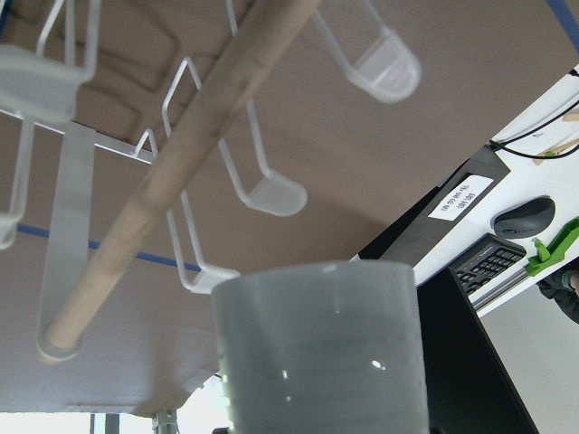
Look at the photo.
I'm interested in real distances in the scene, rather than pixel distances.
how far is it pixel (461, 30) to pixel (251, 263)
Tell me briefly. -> Between pixel (461, 30) and pixel (251, 263), the distance is 30.9 cm.
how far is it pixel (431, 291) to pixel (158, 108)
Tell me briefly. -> Between pixel (431, 291) and pixel (158, 108), the distance is 41.1 cm.
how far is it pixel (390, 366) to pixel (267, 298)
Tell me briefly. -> Between pixel (390, 366) and pixel (267, 298), the distance is 3.9 cm.
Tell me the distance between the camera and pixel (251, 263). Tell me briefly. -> Along the camera's viewing axis, pixel (251, 263) is 48.0 cm out.
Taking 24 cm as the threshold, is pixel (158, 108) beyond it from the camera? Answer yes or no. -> Yes
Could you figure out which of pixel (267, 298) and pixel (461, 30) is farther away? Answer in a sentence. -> Between pixel (267, 298) and pixel (461, 30), the greater distance from the camera belongs to pixel (461, 30).
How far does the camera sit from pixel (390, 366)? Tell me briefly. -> The depth of pixel (390, 366) is 11.6 cm.
